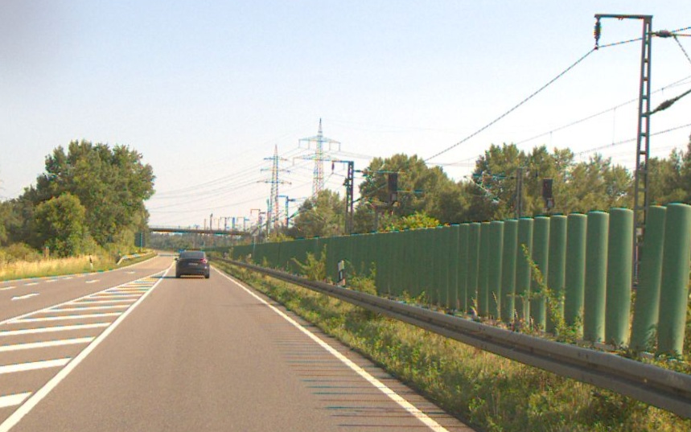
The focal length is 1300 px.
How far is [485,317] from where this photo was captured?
1747 centimetres

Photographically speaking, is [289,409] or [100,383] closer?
[289,409]

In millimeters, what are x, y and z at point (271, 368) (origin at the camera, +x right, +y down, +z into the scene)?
(-970, 1902, 16995)

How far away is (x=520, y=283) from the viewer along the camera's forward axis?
50.6 feet

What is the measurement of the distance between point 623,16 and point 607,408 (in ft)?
91.0

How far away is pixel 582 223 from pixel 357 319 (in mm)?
13080

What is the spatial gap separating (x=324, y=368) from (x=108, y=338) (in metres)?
6.08

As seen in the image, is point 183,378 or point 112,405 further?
point 183,378

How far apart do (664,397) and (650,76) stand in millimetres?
29259

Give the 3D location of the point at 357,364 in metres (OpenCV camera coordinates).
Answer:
(0.16, 1.93, 17.87)

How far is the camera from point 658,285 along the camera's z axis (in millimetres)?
11392

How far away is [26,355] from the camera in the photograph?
18.1m

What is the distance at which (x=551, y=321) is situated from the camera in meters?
14.1

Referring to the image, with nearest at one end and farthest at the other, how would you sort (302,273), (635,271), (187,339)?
(635,271), (187,339), (302,273)

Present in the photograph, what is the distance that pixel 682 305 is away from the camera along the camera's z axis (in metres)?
10.7

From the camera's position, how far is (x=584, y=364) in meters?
12.0

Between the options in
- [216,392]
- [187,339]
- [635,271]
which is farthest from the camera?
[187,339]

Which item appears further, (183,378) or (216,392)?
(183,378)

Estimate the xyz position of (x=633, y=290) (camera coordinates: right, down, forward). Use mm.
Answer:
(2599, 651, 12085)

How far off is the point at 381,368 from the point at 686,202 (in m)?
7.15

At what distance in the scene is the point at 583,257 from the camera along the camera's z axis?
528 inches

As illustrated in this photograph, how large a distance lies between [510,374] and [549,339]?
2157 mm

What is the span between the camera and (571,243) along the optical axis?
1348 centimetres
